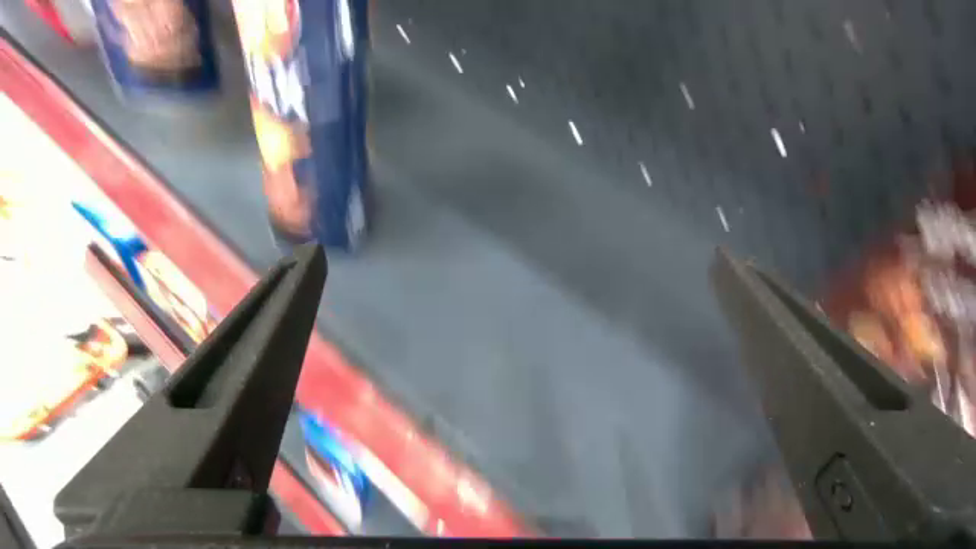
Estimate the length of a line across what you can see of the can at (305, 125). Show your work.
Real size ≈ 5.9 cm
Edges: (255, 125), (365, 125)
Size in pixels = 365 - 255 = 110 px
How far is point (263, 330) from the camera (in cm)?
9.3
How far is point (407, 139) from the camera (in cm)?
45.6
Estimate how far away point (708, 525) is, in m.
0.271
